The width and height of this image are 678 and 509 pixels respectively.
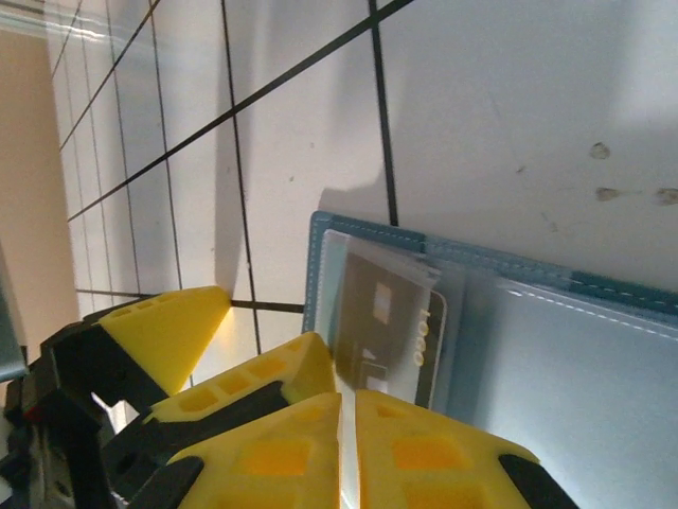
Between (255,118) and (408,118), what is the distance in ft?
0.306

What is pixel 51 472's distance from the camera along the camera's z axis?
12.6 cm

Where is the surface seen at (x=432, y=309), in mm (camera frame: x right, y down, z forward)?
(28, 15, 124)

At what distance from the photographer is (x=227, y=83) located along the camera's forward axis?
21.6 centimetres

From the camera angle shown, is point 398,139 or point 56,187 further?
point 56,187

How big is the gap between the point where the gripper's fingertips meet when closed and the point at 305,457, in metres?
0.024

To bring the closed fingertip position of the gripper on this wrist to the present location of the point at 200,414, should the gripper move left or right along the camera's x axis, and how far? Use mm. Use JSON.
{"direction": "left", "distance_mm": 40}

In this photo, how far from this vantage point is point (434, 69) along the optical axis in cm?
12.3

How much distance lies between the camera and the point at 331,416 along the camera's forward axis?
7.7 centimetres

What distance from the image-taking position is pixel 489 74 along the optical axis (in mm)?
111

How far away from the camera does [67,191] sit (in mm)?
581

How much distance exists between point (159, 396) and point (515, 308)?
18.6 cm

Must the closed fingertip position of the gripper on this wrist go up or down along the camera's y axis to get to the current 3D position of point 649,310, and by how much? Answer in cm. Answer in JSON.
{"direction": "up", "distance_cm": 2.3}

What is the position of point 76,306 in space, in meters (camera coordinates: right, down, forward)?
(-0.408, 0.075, 0.647)

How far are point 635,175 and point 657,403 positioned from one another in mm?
49

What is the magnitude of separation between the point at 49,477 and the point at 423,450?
0.118 m

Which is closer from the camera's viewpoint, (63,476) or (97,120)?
(63,476)

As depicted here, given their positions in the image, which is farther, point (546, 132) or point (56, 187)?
point (56, 187)

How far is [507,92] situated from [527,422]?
0.286 ft

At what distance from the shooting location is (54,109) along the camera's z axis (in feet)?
1.939

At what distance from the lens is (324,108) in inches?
6.35

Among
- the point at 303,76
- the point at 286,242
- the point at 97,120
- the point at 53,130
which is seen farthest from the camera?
the point at 53,130

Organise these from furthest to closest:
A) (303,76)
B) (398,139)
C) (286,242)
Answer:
(286,242)
(303,76)
(398,139)

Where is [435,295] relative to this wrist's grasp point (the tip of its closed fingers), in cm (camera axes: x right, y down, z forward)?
(2.7, -2.4, 3.1)

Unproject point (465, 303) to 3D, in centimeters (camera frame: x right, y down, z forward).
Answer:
(3.7, 1.3, 12.3)

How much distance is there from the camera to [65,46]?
498mm

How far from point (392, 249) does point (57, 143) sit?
71.4 cm
